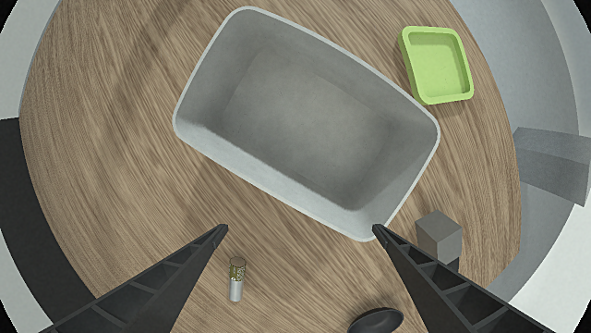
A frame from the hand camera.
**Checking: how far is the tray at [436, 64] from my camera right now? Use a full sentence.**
The tray at [436, 64] sits 17.4 centimetres from the camera.

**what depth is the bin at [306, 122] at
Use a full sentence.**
The scene depth at the bin at [306, 122] is 19.5 centimetres.

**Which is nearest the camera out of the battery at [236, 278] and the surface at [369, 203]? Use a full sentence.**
When the battery at [236, 278] and the surface at [369, 203] are compared by distance to the camera, the closer is the surface at [369, 203].

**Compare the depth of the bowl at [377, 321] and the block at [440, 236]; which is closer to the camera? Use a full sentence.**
Comparing the bowl at [377, 321] and the block at [440, 236], the smaller distance from the camera belongs to the block.

